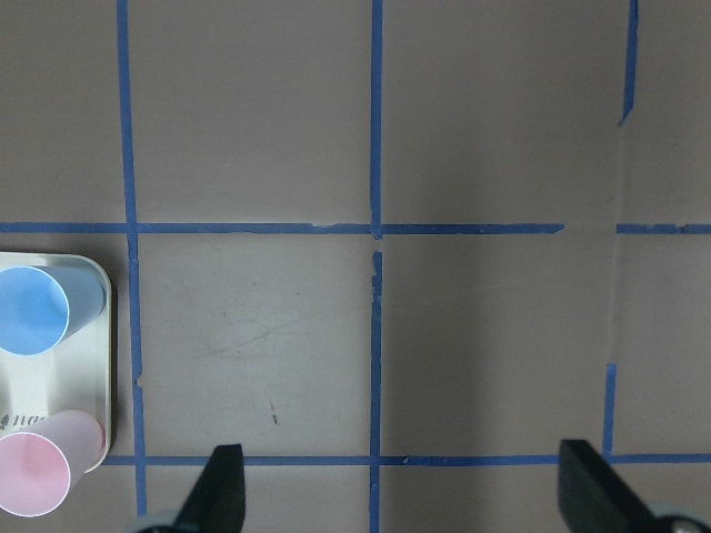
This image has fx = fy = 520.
From the lens, the point at (82,123) is about 494 mm away.
The depth of the point at (366,515) is 540 mm.
Relative to the camera, the point at (122,393) sits at a depth of 524 mm.
Between the point at (647,513) and the point at (330,327), the one more in the foreground is the point at (647,513).
